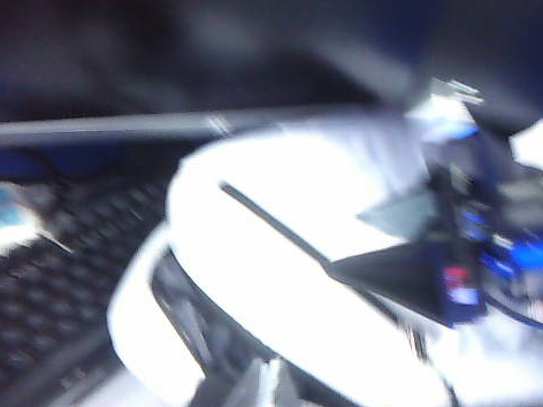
Q1. The keyboard at 21,305, left of the hand or right of it? Format: JSON
A1. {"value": "left"}

Q2. what depth is the backpack at 287,261 at
In centimetres, please. Format: JSON
A2. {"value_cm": 40.1}

Q3. Robot, how far forward along the approach axis is the keyboard at 21,305 from your fingertips in centimetres? Format: JSON
A3. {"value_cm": 21.1}

